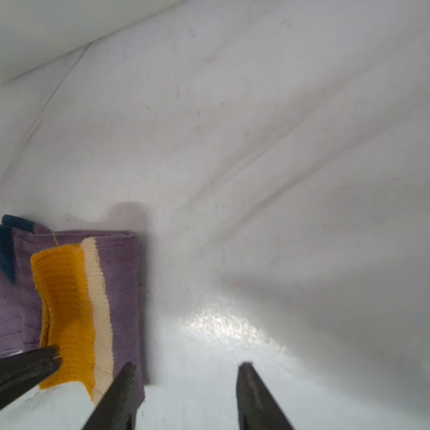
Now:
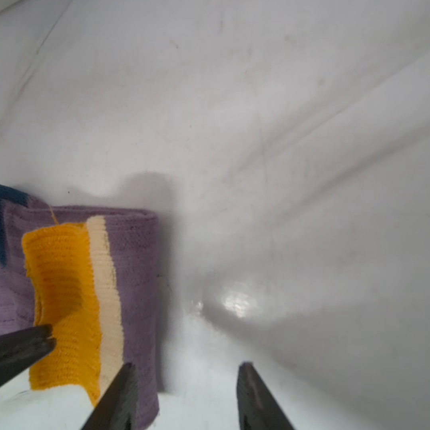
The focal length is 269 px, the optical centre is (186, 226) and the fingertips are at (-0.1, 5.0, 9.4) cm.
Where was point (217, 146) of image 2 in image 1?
[180, 181]
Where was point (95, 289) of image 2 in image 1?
[89, 296]
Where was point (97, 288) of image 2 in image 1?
[91, 294]
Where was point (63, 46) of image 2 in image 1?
[63, 106]
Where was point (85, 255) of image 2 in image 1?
[81, 269]
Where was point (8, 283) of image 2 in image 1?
[17, 298]
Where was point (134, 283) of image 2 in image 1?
[119, 288]
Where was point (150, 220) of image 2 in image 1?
[130, 239]
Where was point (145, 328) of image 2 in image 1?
[129, 325]
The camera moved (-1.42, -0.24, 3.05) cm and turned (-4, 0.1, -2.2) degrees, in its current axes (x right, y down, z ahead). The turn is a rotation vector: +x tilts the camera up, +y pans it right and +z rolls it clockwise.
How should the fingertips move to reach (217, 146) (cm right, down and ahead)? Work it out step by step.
Same point in image 1: (180, 181)
Lens distortion: small
With the camera's turn undone = (180, 181) rotated by (4, -0.1, 2.2) degrees = (182, 161)
Shift in x = 182 - 217 = -35 px
Pixels from centre = 182 - 186 = -4 px
Depth = (focal length * move right - pixels from centre * move ahead) / shift = (269 * (-1.42) - (-4) * 3.05) / (-35) = (-381.98 - (-12.2)) / (-35) = -369.78 / (-35) = 10.6 cm
Right of the camera ~ 1.3 cm
Down from the camera ~ -2.9 cm
Offset = (right, down, depth) - fingertips = (1.3, -2.9, 10.6) - (-0.1, 5.0, 9.4) = (1.4, -7.9, 1.2) cm
Between the fingers? no
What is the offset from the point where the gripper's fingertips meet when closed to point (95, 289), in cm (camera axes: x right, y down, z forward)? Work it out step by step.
Same point in image 1: (89, 296)
Lens distortion: small, but non-square pixels can throw off triangulation
Estimated depth ~ 11.1 cm
Right of the camera = (x - centre x) * depth / focal length = (95 - 186) * 11.1 / 269 = -3.8 cm
Down from the camera = (y - centre y) * depth / focal length = (289 - 226) * 11.1 / 269 = 2.6 cm
Offset = (right, down, depth) - fingertips = (-3.8, 2.6, 11.1) - (-0.1, 5.0, 9.4) = (-3.7, -2.4, 1.7) cm
Between the fingers? no
